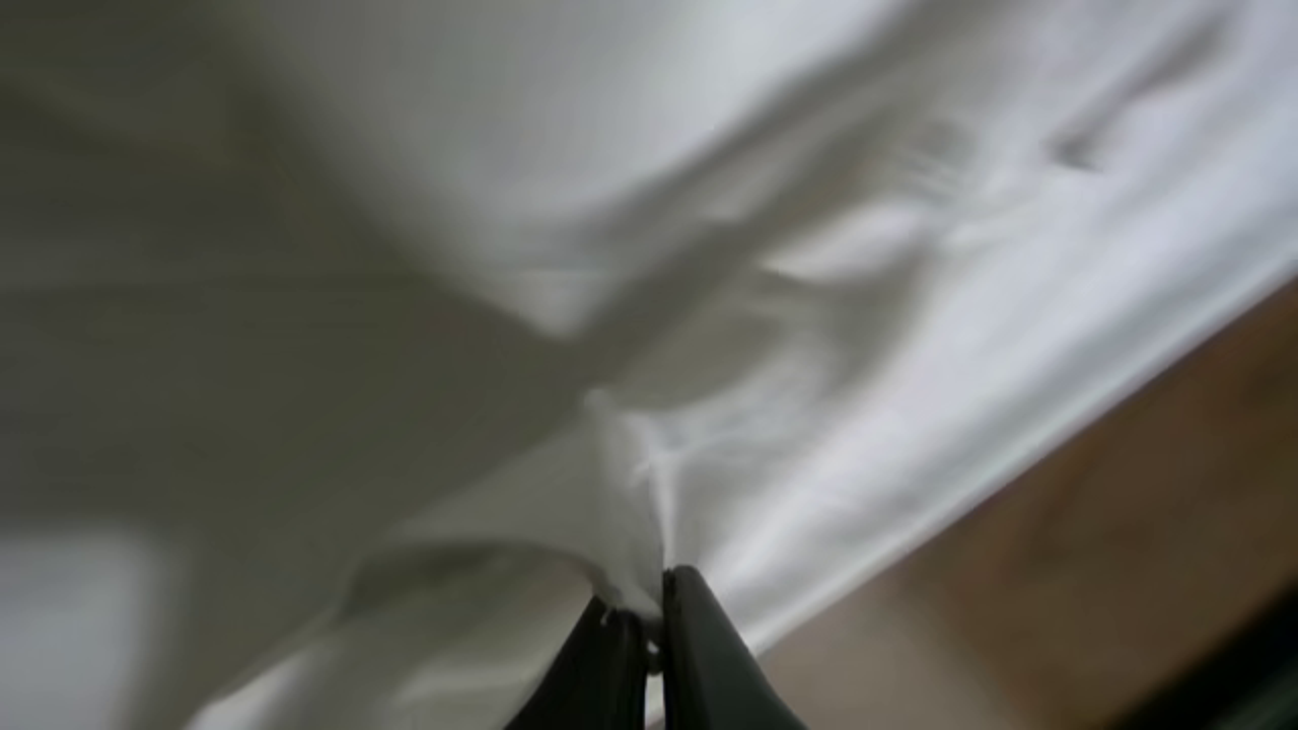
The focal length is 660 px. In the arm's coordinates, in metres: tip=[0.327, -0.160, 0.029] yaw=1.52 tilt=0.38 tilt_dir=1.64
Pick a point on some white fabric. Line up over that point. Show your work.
White fabric: at (840, 232)
Spot straight below the gripper: (578, 471)
Gap right in the picture ≈ 0.052 m
Gap up in the picture ≈ 0.043 m
Picture right, in the arm's axes = (cos(yaw), sin(yaw)) = (cos(1.52), sin(1.52)) = (0.051, 0.999)
Picture up, in the arm's axes = (-sin(yaw), cos(yaw)) = (-0.999, 0.051)
Move = gap right × picture right + gap up × picture up = 0.052 × (0.051, 0.999) + 0.043 × (-0.999, 0.051) = (-0.040, 0.054) m
Target = tip + move = (0.327, -0.160) + (-0.040, 0.054) = (0.287, -0.106) m
Length of the move = √((-0.040)² + 0.054²) = 0.067 m
Lined up before moving (within 0.02 m)? 0.067 ≥ 0.02, so no
